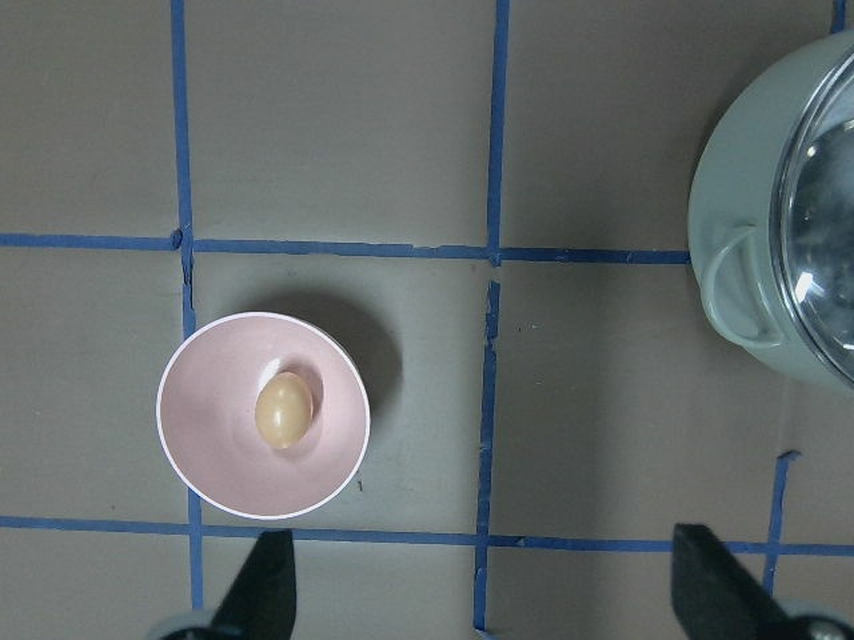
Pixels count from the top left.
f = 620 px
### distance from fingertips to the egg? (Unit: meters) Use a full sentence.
The Euclidean distance from the gripper fingertips to the egg is 0.324 m.

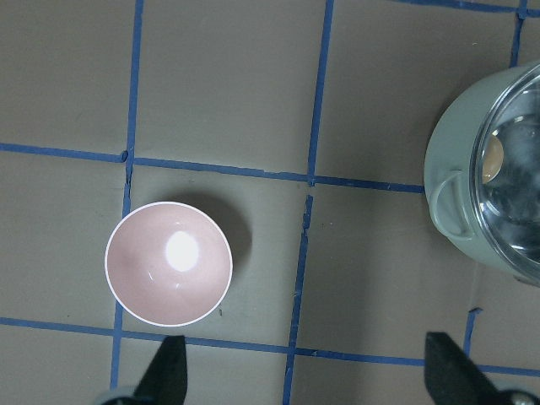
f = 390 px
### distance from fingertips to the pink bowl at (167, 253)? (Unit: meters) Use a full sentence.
The Euclidean distance from the gripper fingertips to the pink bowl is 0.388 m.

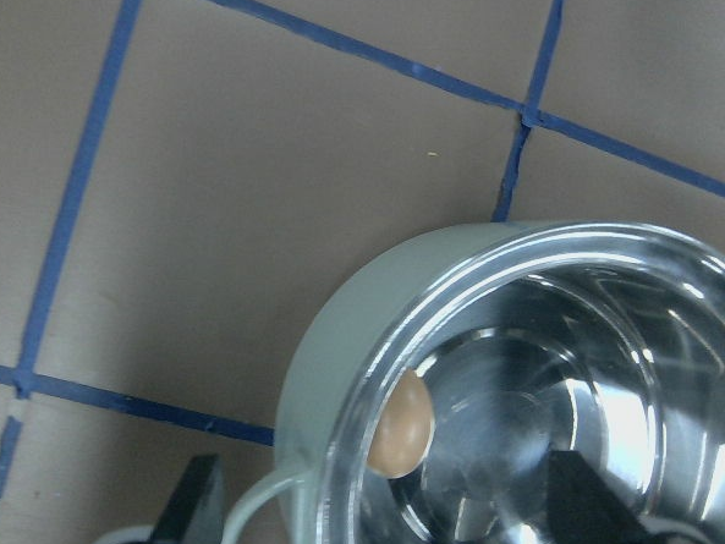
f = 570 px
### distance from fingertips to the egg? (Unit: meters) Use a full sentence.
The Euclidean distance from the gripper fingertips to the egg is 0.109 m.

